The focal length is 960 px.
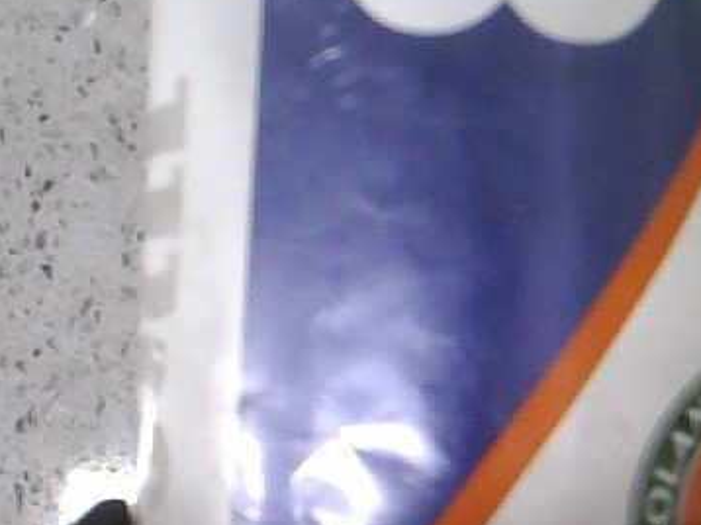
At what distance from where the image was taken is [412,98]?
91mm

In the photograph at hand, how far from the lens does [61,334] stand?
17.5 centimetres

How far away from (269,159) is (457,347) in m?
0.03

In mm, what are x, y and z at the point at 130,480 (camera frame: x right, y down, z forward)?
(-39, 38, 171)

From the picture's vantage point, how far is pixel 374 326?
0.303 ft

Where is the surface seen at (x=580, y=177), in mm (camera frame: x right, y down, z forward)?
(22, -8, 91)

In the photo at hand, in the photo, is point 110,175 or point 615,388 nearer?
point 615,388

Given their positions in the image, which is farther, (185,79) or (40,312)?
(40,312)

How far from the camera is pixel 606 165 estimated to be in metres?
0.09

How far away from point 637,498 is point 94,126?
12.0 cm

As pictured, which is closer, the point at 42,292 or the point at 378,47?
the point at 378,47

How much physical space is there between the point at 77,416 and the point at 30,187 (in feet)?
0.14

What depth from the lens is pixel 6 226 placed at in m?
0.18

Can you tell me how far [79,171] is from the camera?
0.575ft

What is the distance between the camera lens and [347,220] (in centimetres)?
9.3

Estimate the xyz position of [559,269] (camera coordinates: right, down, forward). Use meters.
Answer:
(0.020, 0.001, 0.091)

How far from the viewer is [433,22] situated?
0.09m

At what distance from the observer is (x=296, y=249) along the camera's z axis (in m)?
0.09

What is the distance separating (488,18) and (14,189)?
114 millimetres

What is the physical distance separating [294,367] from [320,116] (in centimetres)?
2.4
